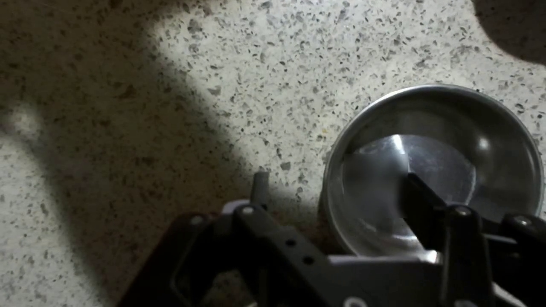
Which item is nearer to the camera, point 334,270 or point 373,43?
point 334,270

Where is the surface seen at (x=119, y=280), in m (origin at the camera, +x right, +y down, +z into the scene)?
(-0.123, 0.100, 0.247)

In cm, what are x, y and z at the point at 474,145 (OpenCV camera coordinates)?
(11.9, -0.5, 18.8)

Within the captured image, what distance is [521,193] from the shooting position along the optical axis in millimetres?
174

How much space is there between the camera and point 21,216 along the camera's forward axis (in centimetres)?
24.8

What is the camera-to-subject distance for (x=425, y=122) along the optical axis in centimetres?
19.2

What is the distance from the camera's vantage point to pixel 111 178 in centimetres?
23.3

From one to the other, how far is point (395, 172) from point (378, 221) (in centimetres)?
3.5

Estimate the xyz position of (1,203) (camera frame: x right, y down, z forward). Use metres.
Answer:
(-0.216, 0.039, 0.247)

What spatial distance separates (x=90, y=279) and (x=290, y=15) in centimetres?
25.1

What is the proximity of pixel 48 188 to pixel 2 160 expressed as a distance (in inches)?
1.64

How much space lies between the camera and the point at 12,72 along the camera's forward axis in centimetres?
22.9

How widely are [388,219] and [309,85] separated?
102 millimetres

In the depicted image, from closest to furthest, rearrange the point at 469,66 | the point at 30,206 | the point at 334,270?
the point at 334,270, the point at 469,66, the point at 30,206

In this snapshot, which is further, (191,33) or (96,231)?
(96,231)

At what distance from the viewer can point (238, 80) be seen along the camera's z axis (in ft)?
0.69

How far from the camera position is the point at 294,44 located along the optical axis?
20.2 cm

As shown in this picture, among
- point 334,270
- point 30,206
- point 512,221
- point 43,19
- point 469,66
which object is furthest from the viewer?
point 30,206

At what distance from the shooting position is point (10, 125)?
236 mm

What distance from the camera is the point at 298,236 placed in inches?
3.86

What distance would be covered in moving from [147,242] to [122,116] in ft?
0.32

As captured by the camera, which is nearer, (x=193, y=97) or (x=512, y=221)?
(x=512, y=221)

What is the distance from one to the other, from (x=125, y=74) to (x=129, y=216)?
0.10 m
